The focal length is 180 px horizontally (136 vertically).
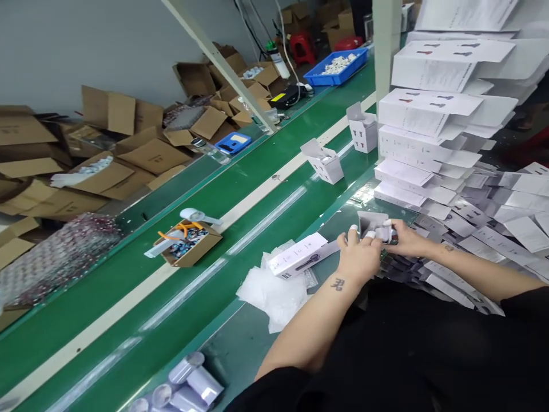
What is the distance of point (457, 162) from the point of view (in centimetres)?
32.5

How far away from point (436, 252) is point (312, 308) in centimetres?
28.4

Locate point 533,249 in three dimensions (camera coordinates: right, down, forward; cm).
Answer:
(90.2, 21.0, 39.4)

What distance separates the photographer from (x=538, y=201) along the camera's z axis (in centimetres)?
38.5

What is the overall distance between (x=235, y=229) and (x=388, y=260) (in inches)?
33.17

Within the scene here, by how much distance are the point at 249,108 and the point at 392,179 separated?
916mm

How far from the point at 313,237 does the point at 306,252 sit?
71mm

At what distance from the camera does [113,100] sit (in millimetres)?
2573

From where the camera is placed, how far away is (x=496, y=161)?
110.0 cm

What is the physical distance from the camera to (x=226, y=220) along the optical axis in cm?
90.1

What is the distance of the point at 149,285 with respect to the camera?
2.940 feet

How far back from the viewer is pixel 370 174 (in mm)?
681

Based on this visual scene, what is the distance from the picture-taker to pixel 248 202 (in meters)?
0.909

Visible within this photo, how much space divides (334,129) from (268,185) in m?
0.520

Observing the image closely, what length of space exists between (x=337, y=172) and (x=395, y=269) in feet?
2.845

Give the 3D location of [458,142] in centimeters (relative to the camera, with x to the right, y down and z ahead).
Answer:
(42.6, -20.4, 31.7)

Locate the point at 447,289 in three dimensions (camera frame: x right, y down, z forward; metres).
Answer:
(0.724, 0.481, 0.589)

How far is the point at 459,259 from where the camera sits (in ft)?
0.856
